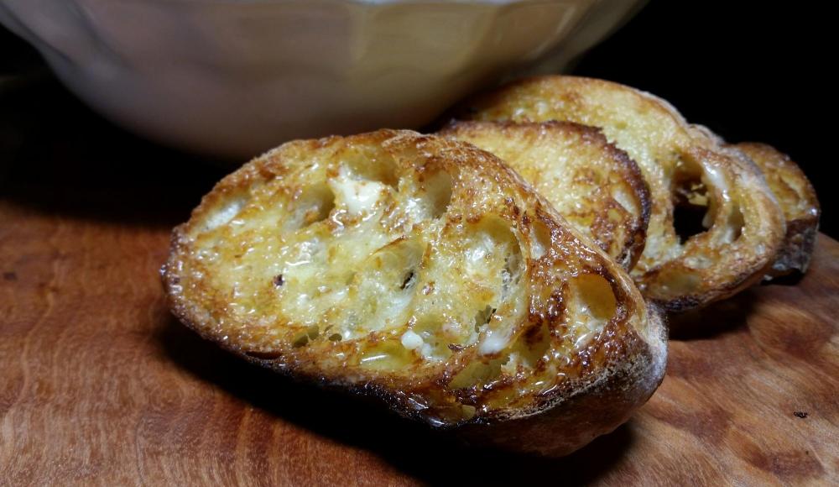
Q: How wide must the gripper open to fit around the slice of toasted bread located at (x=418, y=290)? A rough figure will do. Reply in plain English.
A: It measures about 54 millimetres.
Q: Whats the length of the slice of toasted bread located at (x=418, y=290)
A rough figure will do. Reply in plain English.
A: That's around 100 millimetres.
